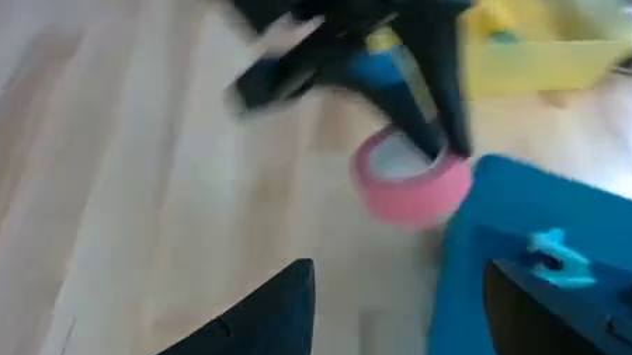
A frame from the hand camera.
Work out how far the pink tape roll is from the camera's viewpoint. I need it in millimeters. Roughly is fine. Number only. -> 217
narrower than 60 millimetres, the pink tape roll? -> Yes
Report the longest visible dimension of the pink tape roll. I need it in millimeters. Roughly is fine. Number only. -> 60
